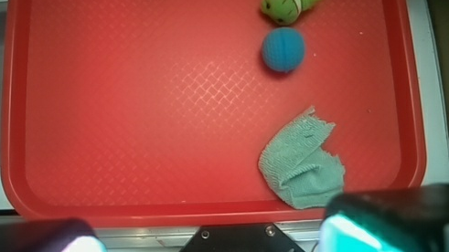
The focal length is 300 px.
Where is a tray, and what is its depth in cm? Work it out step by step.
Location: (121, 137)
Opposite edges: (4, 81), (415, 69)
Size in the image = sqrt((415 - 4)^2 + (81 - 69)^2) = 411 px
True size: about 39.6 cm
Depth = focal length * true size / size in the image = 300 * 39.6 / 411 = 28.9 cm
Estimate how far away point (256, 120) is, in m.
0.293
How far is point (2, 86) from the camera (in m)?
0.296
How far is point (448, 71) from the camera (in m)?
0.290
